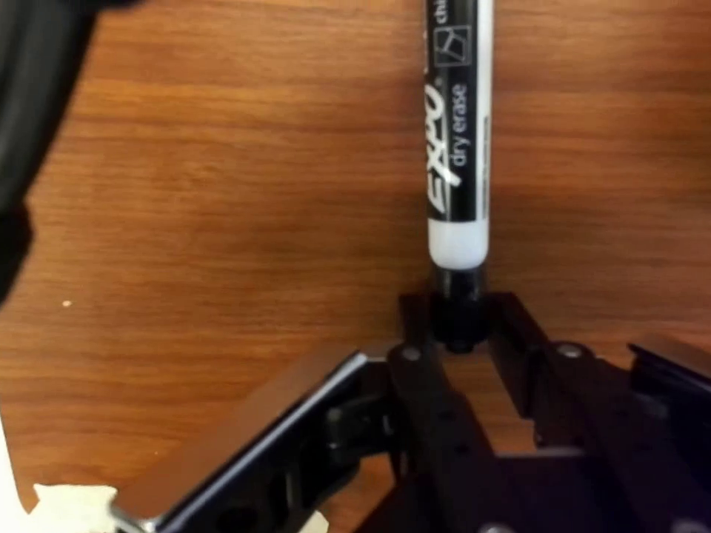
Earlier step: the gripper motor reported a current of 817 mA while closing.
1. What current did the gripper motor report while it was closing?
It reported a current of 817 mA.
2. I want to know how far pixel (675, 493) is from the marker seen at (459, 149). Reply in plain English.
The actual distance between pixel (675, 493) and the marker seen at (459, 149) is close to 8.8 centimetres.
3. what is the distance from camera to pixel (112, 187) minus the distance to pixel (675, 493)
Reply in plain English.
Relative to the camera, pixel (112, 187) is deeper than pixel (675, 493) by 9.6 centimetres.
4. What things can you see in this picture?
I can see an Expo dry erase marker, a dark robotic gripper, a wood-grain surface, a blurry black curved object at the upper left and some pale torn-looking material at the lower left.
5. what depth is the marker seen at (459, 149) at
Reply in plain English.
Relative to the camera, the marker seen at (459, 149) sits at a depth of 13.5 centimetres.
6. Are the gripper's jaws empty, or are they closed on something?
They look closed around the black end of the marker.
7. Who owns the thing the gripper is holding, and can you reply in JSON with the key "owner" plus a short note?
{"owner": null, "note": "The photo doesn't show who owns it, so I can't tell."}
